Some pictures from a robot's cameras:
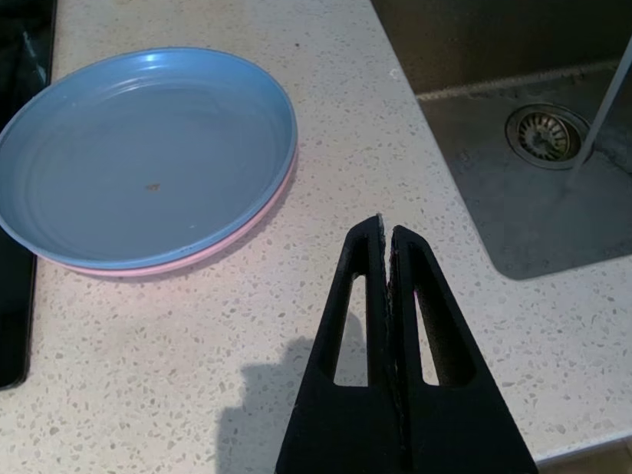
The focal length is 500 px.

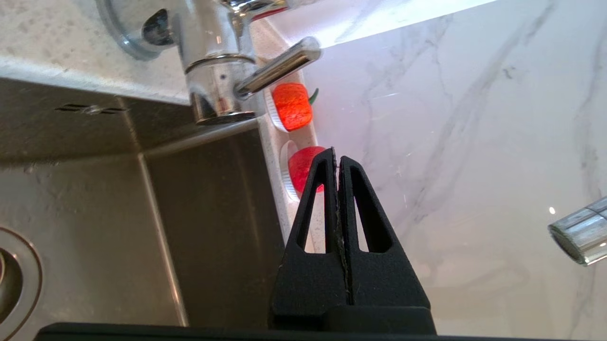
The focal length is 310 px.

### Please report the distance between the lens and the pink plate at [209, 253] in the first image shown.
292 millimeters

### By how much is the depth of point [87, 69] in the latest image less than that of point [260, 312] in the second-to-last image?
116 millimeters

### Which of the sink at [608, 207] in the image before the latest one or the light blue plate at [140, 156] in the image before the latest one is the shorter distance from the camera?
the light blue plate

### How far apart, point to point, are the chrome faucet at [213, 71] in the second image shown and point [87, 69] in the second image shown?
71 millimeters

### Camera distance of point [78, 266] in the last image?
367 millimeters

